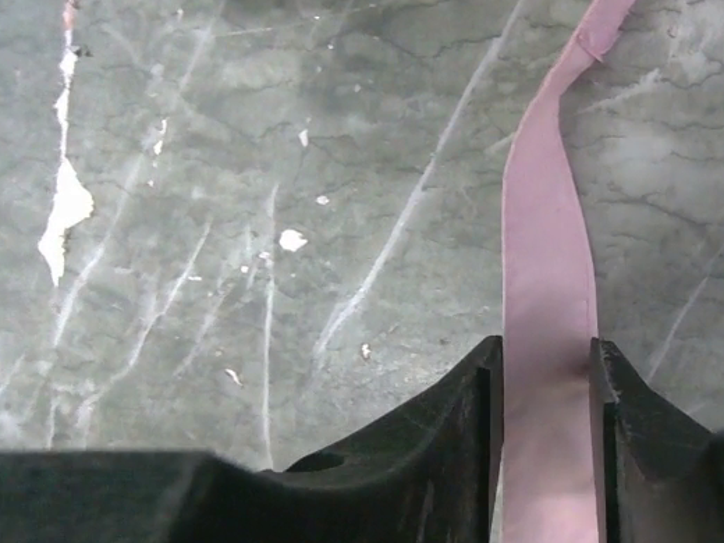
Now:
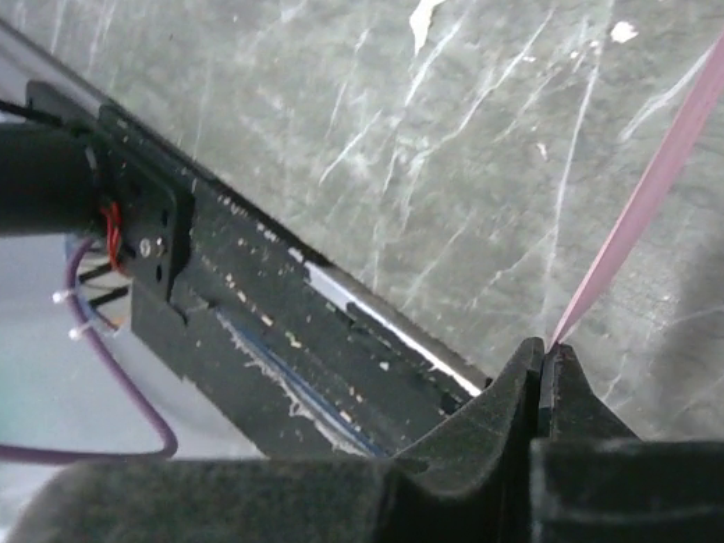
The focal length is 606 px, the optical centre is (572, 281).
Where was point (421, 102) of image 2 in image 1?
[74, 340]
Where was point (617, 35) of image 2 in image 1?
[286, 244]
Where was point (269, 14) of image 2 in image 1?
out of view
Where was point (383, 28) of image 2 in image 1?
[5, 259]
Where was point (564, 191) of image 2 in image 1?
[269, 417]
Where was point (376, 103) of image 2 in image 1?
[15, 348]
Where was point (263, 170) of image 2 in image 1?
out of view
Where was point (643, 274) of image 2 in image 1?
hidden
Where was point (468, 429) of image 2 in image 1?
on the gripper
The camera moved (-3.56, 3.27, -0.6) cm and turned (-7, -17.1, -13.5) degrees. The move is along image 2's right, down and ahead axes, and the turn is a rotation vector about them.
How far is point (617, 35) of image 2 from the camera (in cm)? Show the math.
Match in image 1: (286, 244)
Lens distortion: small
Corrected for the turn = (286, 244) rotated by (7, 17.1, 13.5) degrees = (504, 134)
Parallax in x = 504 - 617 = -113 px
Pixels from centre = 504 - 572 = -68 px
Depth = (focal length × move right - pixels from centre × move ahead) / parallax = (606 × (-3.56) - (-68) × (-0.6)) / (-113) = (-2157.36 - 40.8) / (-113) = -2198.16 / (-113) = 19.5 cm
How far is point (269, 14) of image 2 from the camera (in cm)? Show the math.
Match in image 1: out of view, so can't triangulate
Estimated depth ≈ 27.8 cm
